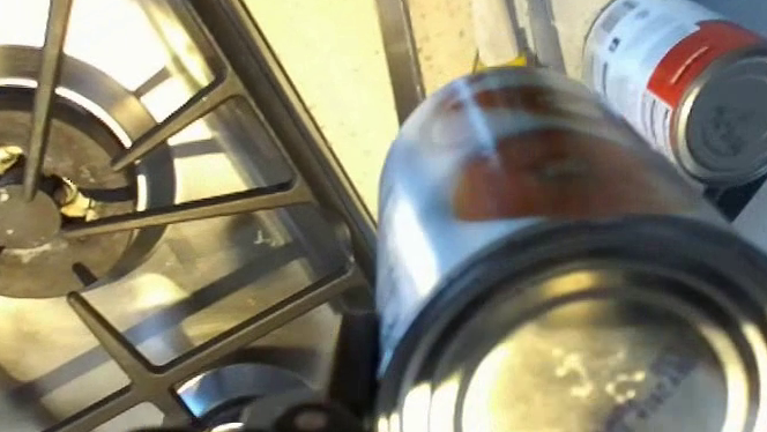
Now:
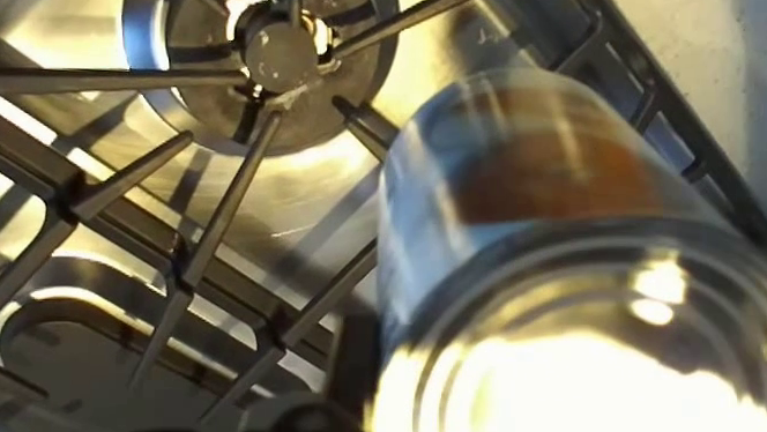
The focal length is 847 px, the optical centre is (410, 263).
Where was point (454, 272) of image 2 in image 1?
moved
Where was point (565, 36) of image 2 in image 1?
[331, 264]
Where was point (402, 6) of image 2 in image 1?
[177, 198]
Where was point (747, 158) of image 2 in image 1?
hidden
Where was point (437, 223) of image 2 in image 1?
moved
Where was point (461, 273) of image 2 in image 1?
moved
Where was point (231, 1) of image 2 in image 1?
out of view
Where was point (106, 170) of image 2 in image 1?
out of view
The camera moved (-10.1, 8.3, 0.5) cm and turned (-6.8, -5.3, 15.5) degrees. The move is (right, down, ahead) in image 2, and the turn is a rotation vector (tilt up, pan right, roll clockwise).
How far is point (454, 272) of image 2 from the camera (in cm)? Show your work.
Match in image 1: it moved, so can't triangulate
Depth by eye: about 12.9 cm
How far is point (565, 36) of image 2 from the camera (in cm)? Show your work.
Match in image 1: (331, 264)
Lens distortion: small
With the camera's turn undone = (331, 264) rotated by (6.8, 5.3, -15.5) degrees = (398, 175)
Parallax in x = 398 - 565 = -167 px
Pixels from centre = 398 - 410 = -12 px
Depth = (focal length * move right - pixels from centre * move ahead) / parallax = (847 * (-10.1) - (-12) * 0.5) / (-167) = (-8554.7 - (-6)) / (-167) = -8548.7 / (-167) = 51.2 cm
